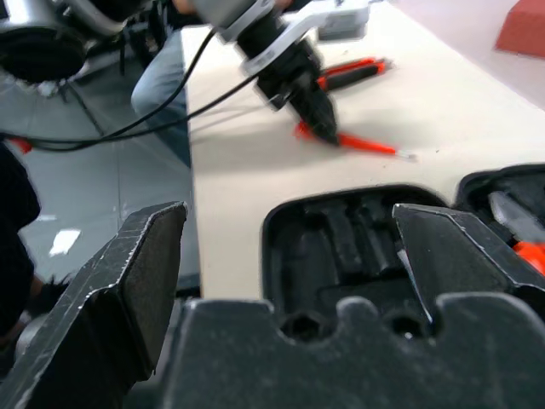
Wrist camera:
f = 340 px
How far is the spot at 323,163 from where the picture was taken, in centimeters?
Approx. 32.3 centimeters.

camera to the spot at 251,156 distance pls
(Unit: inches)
Approx. 13.4 inches.

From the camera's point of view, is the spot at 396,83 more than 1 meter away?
Nope.

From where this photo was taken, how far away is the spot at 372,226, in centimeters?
Approx. 24.8 centimeters.

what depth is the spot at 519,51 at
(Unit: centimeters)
Approx. 44.1 centimeters.

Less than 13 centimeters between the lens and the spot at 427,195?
Nope.

